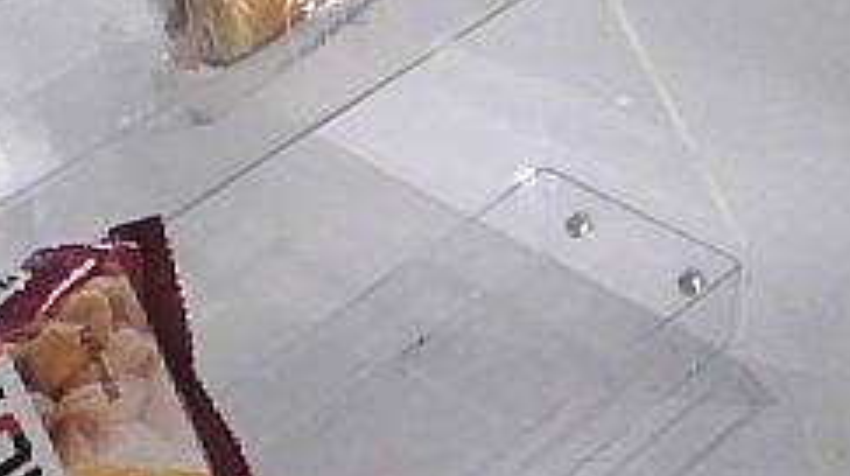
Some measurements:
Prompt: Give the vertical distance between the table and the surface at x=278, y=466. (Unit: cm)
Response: It's 0.0 centimetres up.

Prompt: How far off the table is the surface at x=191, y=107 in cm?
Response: Its height is 12.0 centimetres.

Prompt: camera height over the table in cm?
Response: It's 36.1 centimetres up.

